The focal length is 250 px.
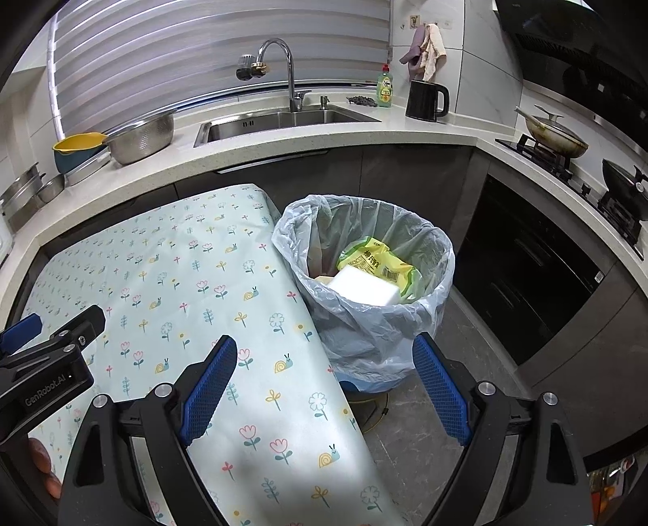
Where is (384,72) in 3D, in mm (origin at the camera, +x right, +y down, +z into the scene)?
(269, -902, 845)

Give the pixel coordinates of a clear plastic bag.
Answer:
(365,324)

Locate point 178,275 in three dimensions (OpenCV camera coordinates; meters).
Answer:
(-0.205, 0.005, 0.309)

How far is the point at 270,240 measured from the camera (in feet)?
1.156

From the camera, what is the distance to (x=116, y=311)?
0.859ft

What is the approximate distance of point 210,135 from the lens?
76.2 cm

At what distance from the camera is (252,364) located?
0.740 feet

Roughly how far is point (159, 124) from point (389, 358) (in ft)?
2.683

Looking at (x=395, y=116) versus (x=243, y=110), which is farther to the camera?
(x=243, y=110)

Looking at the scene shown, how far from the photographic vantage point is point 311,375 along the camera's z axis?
0.220 meters

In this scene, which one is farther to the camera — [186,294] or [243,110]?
[243,110]

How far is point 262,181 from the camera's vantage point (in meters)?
0.592

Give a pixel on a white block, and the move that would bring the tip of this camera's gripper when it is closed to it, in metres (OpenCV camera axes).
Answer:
(361, 287), offset (0.049, -0.015, 0.225)

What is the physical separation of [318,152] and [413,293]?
0.432m

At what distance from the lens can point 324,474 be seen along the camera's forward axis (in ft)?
0.508

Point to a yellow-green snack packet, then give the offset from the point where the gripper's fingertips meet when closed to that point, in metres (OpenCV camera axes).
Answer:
(377, 259), offset (0.089, -0.059, 0.300)

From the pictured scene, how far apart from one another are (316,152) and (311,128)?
8.4cm

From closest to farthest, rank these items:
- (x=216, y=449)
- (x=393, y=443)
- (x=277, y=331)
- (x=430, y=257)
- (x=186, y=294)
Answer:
(x=216, y=449) < (x=277, y=331) < (x=186, y=294) < (x=430, y=257) < (x=393, y=443)

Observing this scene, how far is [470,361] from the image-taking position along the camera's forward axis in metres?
0.948

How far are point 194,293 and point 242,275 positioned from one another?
6.8cm
